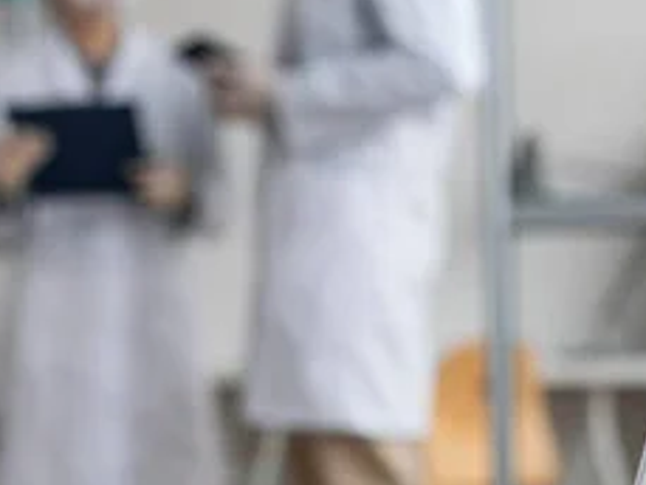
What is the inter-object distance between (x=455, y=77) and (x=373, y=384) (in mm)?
399

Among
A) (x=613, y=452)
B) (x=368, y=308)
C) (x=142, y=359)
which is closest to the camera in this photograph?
(x=368, y=308)

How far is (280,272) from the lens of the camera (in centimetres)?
206

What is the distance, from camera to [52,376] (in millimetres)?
2384

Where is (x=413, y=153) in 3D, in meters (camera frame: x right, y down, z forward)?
(0.12, -0.12, 2.07)

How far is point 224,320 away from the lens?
3863 mm

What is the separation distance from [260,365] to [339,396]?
136mm

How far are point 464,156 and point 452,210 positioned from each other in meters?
0.13

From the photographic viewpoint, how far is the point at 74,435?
93.4 inches

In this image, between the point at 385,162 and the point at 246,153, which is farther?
the point at 246,153

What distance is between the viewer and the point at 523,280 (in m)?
3.70

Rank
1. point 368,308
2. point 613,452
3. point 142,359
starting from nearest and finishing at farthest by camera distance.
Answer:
point 368,308
point 142,359
point 613,452

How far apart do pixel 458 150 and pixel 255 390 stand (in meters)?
1.75

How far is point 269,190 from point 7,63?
0.57 m

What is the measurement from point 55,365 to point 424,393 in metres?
0.64

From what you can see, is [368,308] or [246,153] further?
[246,153]

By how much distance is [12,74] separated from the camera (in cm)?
242

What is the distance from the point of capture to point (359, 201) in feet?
6.65

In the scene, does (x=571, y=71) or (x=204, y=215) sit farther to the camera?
(x=571, y=71)

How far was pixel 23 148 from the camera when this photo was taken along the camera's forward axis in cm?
223

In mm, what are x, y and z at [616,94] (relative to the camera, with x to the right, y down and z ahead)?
(679, -342, 3708)

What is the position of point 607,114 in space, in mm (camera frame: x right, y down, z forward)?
(662, -297, 3715)

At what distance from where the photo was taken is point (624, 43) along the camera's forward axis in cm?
371
